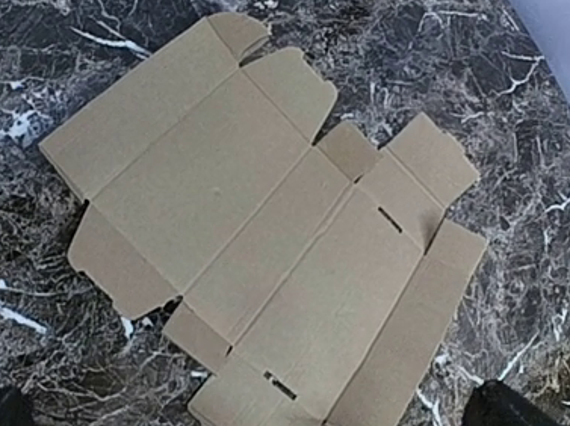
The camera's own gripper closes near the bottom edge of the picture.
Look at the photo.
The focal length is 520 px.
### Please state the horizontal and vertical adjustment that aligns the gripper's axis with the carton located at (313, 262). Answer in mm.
49 mm right, 153 mm down

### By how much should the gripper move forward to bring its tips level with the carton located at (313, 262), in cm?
Approximately 26.0 cm

